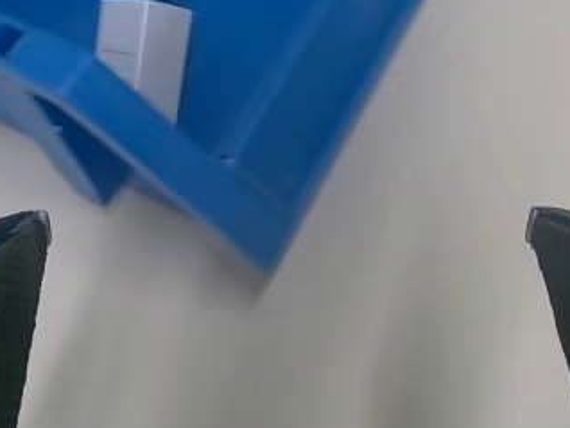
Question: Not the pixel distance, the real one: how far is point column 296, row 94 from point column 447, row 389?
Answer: 7.8 cm.

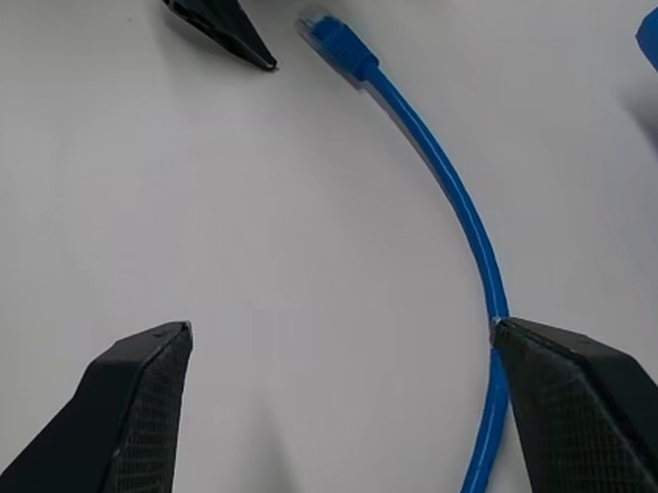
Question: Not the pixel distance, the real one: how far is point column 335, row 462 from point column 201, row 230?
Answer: 8.0 cm.

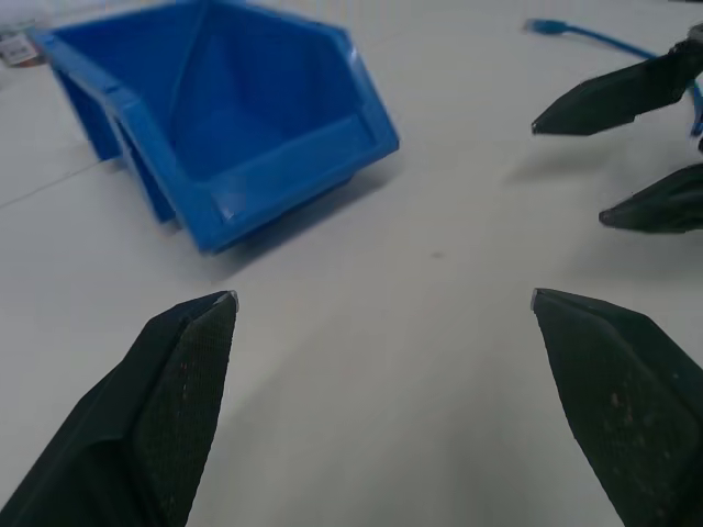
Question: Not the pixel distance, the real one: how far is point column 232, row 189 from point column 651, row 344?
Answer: 16.1 cm.

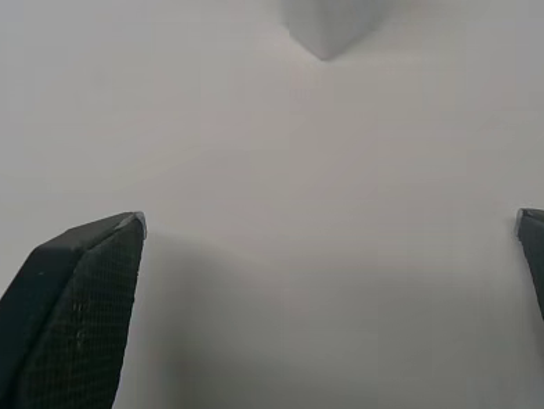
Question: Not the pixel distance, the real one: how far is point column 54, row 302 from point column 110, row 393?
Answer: 2.3 cm.

